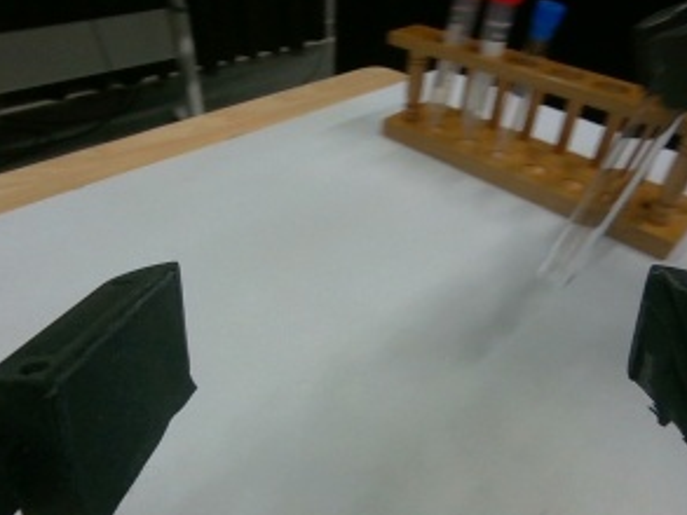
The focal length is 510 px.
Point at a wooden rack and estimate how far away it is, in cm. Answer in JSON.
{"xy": [535, 169], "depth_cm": 37.1}
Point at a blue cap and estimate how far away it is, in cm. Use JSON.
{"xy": [549, 10], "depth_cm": 31.7}
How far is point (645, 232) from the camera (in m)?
0.318
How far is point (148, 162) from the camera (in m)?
0.426
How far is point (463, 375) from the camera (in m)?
0.245
